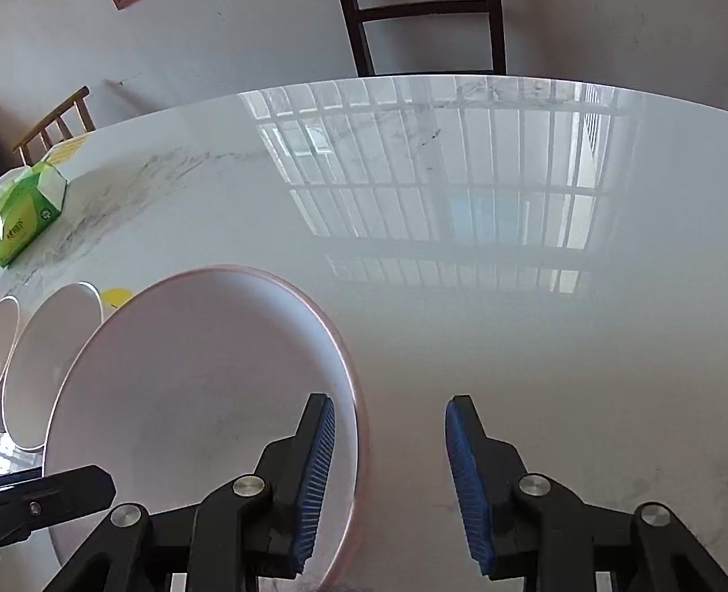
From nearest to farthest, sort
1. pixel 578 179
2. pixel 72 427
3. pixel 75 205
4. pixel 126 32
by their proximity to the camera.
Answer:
pixel 72 427
pixel 578 179
pixel 75 205
pixel 126 32

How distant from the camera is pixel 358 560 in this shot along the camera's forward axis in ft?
0.518

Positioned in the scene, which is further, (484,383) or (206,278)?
(484,383)

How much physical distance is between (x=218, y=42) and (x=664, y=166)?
43.49 inches

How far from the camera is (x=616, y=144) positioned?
247mm

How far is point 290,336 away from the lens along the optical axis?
0.533 feet

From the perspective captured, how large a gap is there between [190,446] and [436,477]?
11.9cm

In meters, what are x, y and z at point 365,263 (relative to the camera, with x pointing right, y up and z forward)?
(0.001, 0.019, 0.246)

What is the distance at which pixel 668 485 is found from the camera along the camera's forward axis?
13.4 centimetres

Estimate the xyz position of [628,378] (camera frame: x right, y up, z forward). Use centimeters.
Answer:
(12.4, -3.9, 16.7)

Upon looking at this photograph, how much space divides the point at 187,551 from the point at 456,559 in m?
0.125

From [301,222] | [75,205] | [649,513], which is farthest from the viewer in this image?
[75,205]

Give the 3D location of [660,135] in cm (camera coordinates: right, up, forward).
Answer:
(22.3, 12.4, 24.2)

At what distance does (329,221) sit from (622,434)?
0.215 m

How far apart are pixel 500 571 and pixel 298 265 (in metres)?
0.220

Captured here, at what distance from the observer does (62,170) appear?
52.8cm

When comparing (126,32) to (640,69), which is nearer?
(640,69)

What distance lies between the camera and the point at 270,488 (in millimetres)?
79

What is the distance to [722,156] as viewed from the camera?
216mm

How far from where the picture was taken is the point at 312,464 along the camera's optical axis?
0.090 meters

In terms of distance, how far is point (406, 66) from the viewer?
0.878 metres

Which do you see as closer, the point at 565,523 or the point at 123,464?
the point at 565,523

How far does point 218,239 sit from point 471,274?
186mm
